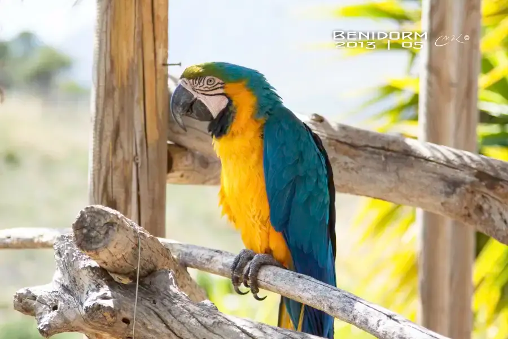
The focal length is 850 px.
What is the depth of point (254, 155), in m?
1.400
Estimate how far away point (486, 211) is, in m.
1.497
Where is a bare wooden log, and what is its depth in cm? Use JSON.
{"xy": [124, 248], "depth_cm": 119.4}
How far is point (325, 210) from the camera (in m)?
1.416
